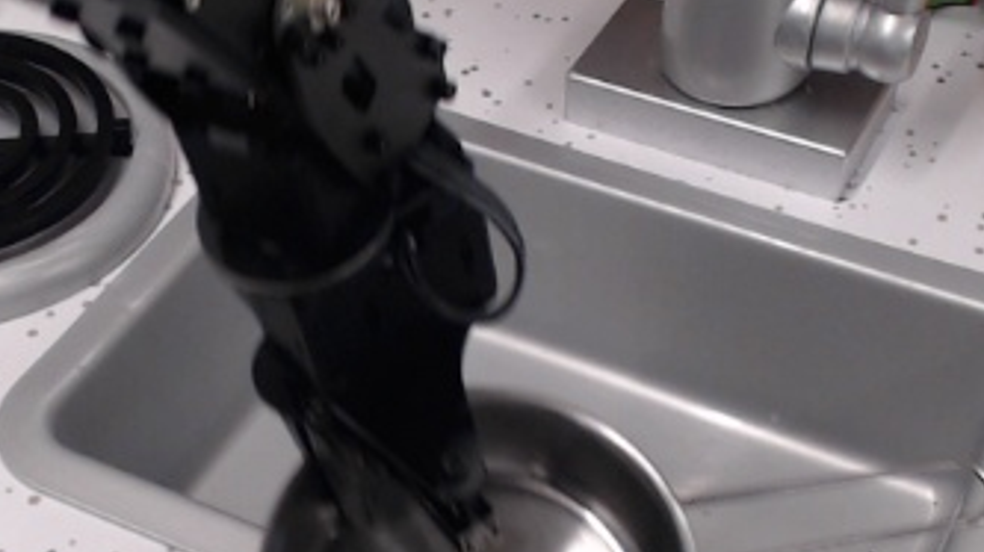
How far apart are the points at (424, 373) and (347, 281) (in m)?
0.03
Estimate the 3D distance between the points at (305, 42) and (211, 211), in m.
0.07
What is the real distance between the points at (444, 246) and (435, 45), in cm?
4.7
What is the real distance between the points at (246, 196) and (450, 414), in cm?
6.9
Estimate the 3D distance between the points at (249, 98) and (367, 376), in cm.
8.0
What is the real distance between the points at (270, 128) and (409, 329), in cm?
7.6
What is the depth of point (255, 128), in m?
0.32
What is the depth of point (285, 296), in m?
0.35
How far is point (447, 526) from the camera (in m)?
0.39
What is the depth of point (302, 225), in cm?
34.0
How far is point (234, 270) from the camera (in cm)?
35.0
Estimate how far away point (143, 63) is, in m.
0.33
